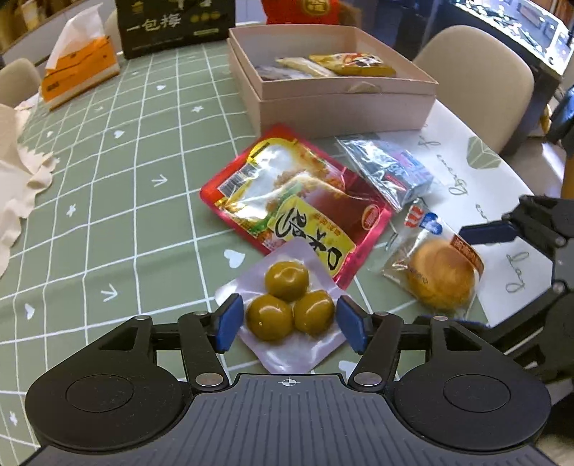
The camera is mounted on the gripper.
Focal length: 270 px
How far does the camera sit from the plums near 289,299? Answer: 15.7 centimeters
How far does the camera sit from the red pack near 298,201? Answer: 19.0 centimeters
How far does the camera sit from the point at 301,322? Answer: 15.3 centimeters
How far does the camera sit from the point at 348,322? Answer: 11.8 centimeters
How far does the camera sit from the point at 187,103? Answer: 28.3 centimeters
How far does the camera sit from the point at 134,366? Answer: 6.0 centimeters
